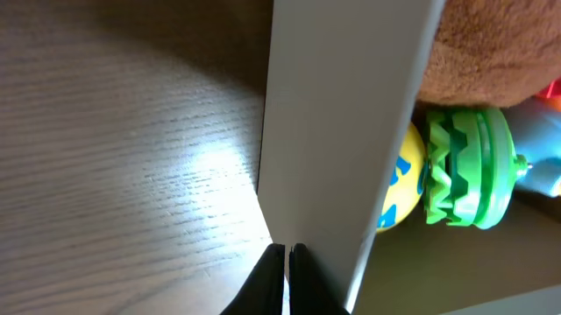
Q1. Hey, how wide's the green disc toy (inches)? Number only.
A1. 1.8

